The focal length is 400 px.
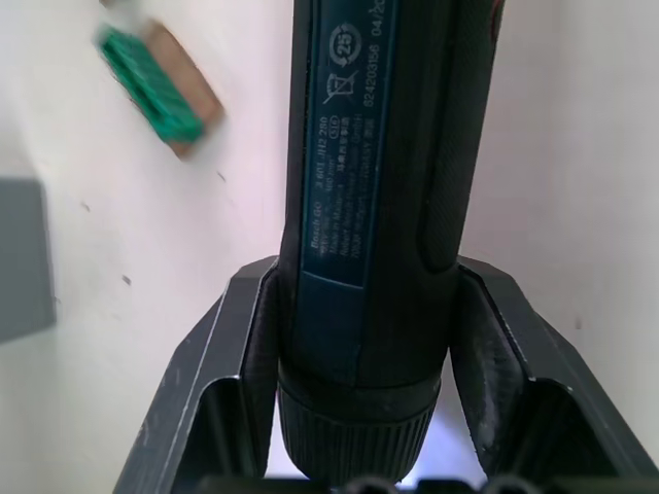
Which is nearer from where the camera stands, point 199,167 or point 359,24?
point 359,24

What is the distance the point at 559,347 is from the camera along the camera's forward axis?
63 millimetres

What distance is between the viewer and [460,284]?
80 mm

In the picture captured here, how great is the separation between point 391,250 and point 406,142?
0.056 feet

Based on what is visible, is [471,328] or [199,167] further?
[199,167]

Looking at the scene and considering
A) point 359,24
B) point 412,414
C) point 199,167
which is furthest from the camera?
point 199,167

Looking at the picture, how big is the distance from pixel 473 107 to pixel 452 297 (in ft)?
0.11

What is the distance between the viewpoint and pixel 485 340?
69 mm

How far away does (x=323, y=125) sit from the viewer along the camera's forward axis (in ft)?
0.21

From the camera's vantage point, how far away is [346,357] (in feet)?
0.24

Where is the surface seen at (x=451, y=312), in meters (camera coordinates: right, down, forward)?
(0.024, 0.013, 0.079)

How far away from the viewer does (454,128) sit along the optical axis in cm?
6.2

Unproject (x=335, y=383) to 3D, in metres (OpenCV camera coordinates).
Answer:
(0.001, 0.026, 0.076)

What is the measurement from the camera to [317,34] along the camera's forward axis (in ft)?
0.20

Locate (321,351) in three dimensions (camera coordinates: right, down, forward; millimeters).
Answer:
(-1, 20, 75)

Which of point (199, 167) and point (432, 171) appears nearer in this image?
point (432, 171)

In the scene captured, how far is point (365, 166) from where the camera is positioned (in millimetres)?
62

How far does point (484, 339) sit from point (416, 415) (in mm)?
23

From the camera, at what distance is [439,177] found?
0.209 ft

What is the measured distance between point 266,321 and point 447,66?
50 millimetres

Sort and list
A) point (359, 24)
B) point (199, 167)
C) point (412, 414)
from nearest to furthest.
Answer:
point (359, 24), point (412, 414), point (199, 167)

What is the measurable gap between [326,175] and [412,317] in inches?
1.14

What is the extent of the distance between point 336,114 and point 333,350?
4.1cm
